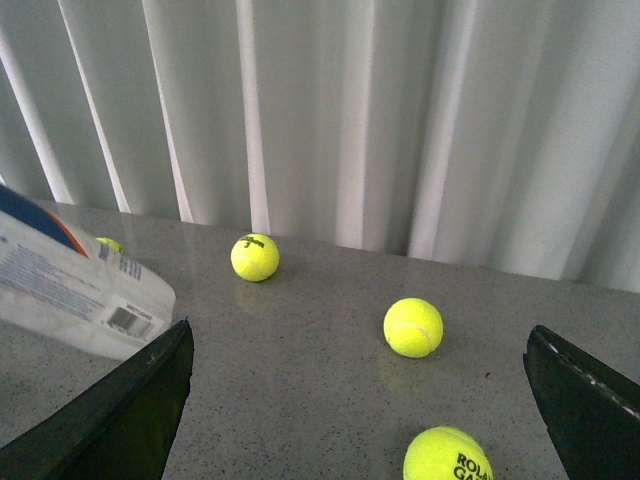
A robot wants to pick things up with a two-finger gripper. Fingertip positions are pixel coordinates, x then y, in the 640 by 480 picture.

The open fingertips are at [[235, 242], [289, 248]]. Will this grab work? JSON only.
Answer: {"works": false, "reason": "misses"}

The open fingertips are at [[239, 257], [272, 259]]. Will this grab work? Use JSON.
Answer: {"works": false, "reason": "too_narrow"}

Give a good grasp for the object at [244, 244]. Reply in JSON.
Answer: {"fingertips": [[227, 266], [284, 254]]}

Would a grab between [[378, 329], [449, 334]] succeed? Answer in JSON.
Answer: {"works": true}

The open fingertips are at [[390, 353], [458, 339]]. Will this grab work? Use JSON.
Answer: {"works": false, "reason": "slips"}

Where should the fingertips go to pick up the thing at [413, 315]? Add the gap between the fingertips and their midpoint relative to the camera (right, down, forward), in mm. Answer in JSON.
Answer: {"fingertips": [[379, 328], [447, 330]], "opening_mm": 78, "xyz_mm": [108, 99, 463]}

